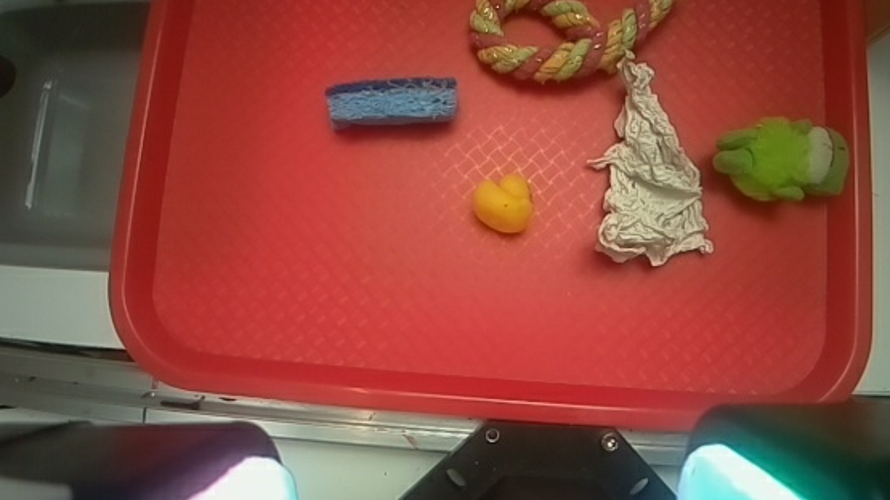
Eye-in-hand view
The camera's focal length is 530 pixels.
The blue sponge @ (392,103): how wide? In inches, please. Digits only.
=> 1.0
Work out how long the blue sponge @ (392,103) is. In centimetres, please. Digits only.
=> 7.0
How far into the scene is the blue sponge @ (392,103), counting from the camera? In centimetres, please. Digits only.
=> 28.5
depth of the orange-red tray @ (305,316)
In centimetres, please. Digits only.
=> 29.4
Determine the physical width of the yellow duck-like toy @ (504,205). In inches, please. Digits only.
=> 1.3
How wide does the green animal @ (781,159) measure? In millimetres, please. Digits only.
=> 44
